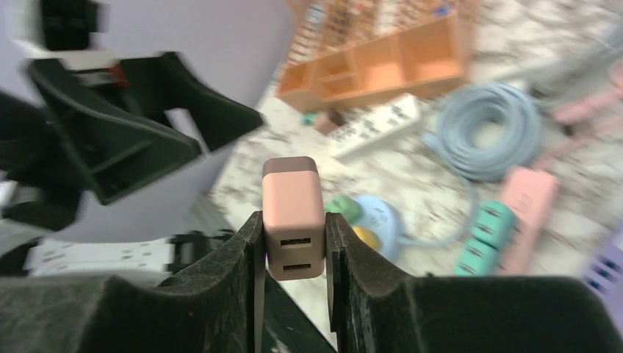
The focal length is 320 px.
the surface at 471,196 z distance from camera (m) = 0.39
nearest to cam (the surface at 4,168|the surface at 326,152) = surface at 4,168
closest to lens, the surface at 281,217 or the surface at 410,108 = surface at 281,217
